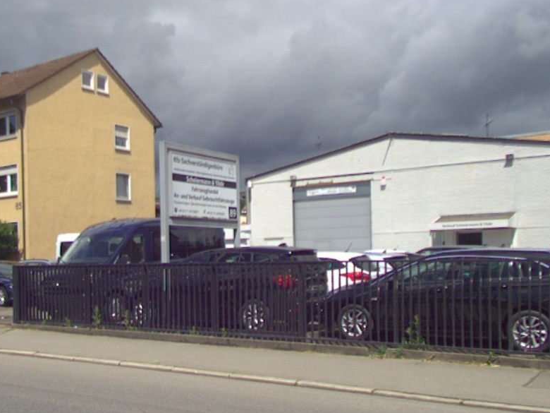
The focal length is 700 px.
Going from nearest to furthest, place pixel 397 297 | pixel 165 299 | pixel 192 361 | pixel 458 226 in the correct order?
pixel 192 361, pixel 397 297, pixel 165 299, pixel 458 226

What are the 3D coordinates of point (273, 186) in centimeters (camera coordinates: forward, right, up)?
(3571, -17, 99)

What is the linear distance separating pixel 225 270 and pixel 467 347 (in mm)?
4176

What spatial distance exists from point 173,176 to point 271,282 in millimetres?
3193

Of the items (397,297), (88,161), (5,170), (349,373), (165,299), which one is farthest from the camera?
(88,161)

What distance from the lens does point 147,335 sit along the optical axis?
12.7 meters

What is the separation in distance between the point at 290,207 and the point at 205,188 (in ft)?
67.5

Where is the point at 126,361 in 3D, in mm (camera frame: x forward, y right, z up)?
(10431, -2264, -2300)

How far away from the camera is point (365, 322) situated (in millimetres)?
11870

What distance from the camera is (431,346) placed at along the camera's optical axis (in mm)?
10325

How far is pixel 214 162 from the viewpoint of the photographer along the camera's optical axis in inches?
595

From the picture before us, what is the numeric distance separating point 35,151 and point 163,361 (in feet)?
81.9

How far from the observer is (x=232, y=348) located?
38.8 feet

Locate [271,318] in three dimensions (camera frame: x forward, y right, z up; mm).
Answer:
(11803, -77, -1808)

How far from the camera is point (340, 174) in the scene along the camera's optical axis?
33887mm

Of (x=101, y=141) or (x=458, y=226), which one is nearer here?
(x=458, y=226)

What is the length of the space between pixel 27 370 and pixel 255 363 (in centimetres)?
332

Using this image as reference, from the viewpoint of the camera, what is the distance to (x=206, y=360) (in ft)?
34.8

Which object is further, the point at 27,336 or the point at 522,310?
the point at 27,336

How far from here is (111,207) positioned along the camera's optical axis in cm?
3725

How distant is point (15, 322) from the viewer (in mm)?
16533

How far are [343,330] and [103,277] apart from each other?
4823 mm

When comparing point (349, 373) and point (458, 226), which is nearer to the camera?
point (349, 373)
